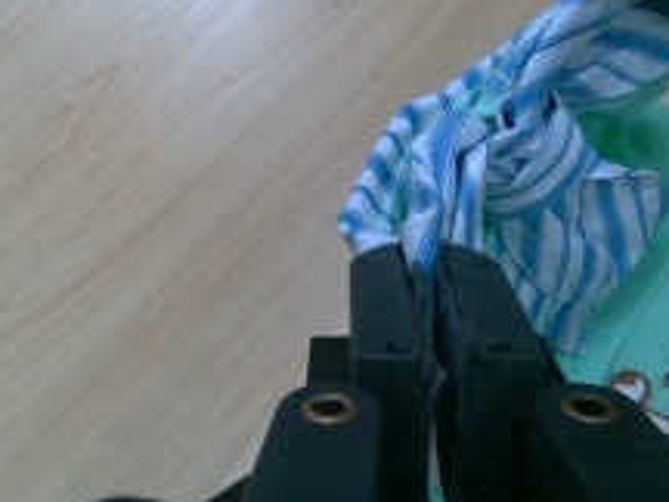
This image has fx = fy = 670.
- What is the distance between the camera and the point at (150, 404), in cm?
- From where the picture was taken, the point at (150, 404) is about 20.6 cm away.
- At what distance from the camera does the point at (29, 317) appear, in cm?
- The distance between the lens and the point at (29, 317) is 22.8 cm.
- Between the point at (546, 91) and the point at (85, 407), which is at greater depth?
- Of the point at (546, 91) and the point at (85, 407), the more remote from the camera is the point at (85, 407).
